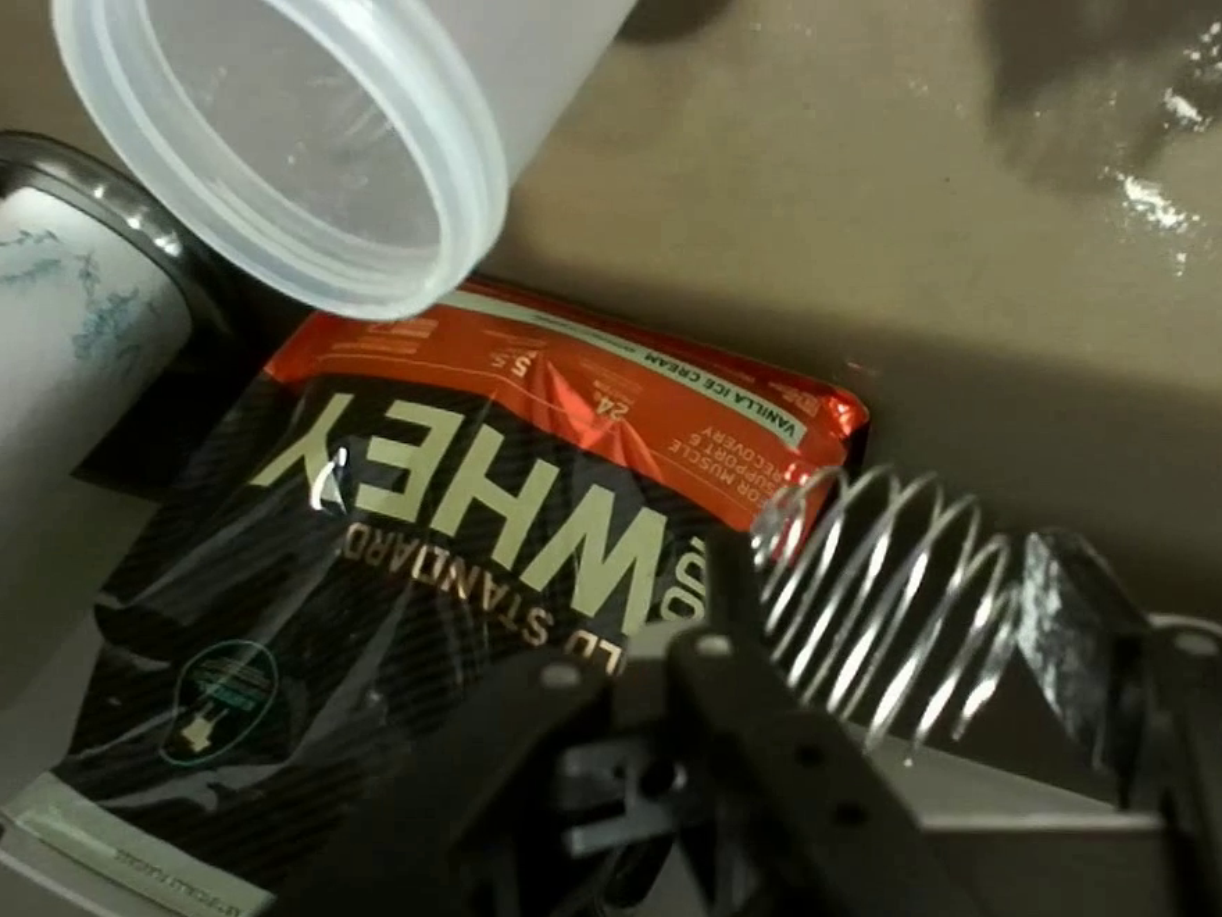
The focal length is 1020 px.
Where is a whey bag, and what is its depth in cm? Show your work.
Location: (474, 468)
Edges: (112, 877), (635, 329)
Apparent size = √((635 − 112)² + (877 − 329)²) = 758 px
Actual size ≈ 32.8 cm
Depth = focal length × actual size ÷ apparent size = 1020 × 32.8 ÷ 758 = 44.1 cm
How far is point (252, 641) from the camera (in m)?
0.433
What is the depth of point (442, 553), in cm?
42.3
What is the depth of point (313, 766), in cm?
41.2
